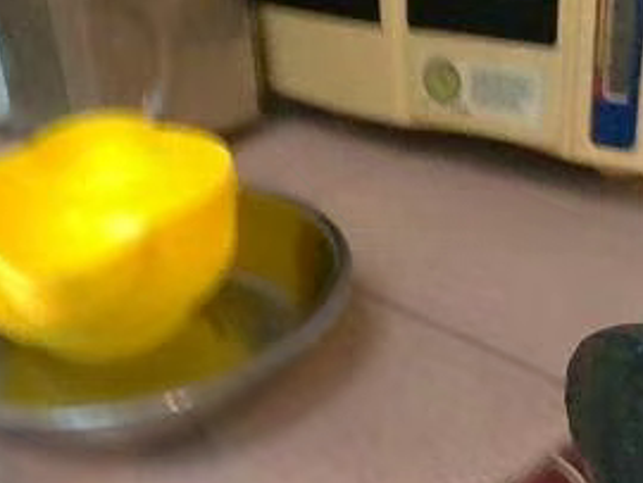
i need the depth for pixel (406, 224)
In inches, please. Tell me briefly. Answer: The estimated depth of pixel (406, 224) from the camera is 15.9 in.
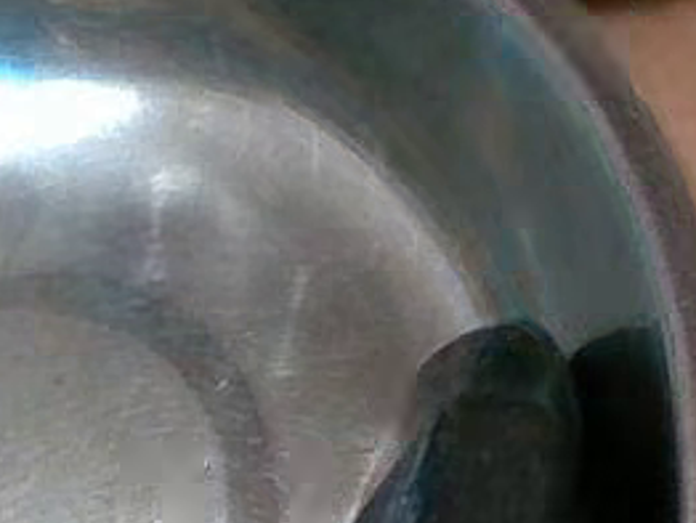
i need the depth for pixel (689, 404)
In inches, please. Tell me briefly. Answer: The estimated depth of pixel (689, 404) from the camera is 2.9 in.
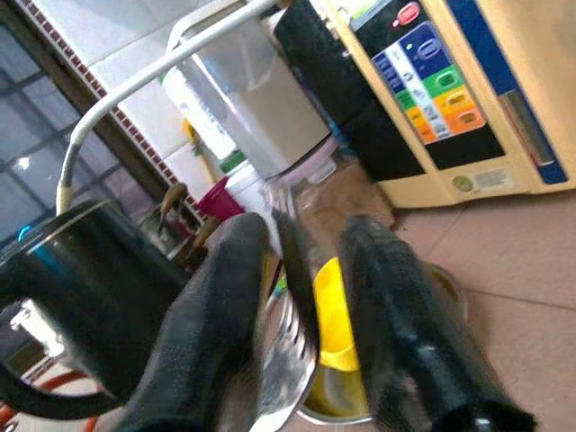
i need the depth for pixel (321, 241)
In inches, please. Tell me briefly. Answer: The estimated depth of pixel (321, 241) from the camera is 17.0 in.
